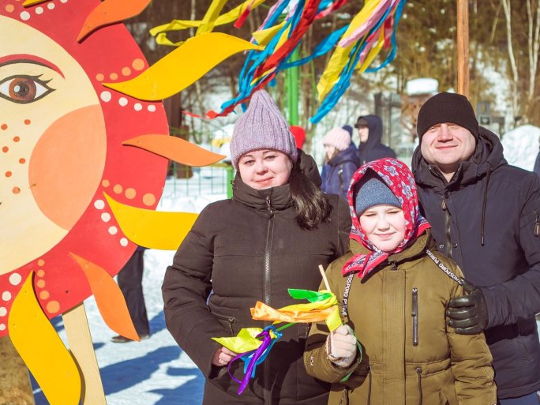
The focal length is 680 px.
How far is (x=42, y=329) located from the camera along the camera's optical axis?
87.4 inches

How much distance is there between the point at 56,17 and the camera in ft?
7.30

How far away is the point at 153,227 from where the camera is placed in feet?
7.42

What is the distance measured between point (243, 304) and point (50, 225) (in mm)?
786

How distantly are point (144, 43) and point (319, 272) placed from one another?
46.0ft

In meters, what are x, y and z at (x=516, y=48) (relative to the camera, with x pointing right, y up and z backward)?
(6.99, 4.36, -19.23)

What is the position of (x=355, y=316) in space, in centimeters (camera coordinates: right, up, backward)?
(22, -29, -174)

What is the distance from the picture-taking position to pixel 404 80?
17.5m

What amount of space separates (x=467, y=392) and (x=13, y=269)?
4.78ft

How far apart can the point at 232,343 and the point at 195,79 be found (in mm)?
1008

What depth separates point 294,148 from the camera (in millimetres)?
1962

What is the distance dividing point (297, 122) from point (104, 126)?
6810mm

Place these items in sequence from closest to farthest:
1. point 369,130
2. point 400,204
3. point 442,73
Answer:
1. point 400,204
2. point 369,130
3. point 442,73

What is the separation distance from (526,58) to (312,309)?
1987 centimetres

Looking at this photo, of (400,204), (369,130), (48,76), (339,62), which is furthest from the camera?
(369,130)

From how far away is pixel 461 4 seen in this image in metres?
4.07

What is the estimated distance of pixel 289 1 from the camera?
2945 millimetres

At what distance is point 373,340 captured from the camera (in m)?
1.72

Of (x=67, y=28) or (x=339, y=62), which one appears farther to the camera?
(x=339, y=62)

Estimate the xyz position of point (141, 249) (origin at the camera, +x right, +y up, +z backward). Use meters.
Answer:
(-1.05, -0.38, -5.55)

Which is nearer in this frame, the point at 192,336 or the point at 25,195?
the point at 192,336

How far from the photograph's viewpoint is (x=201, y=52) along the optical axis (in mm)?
2280

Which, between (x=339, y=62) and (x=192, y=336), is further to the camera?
(x=339, y=62)
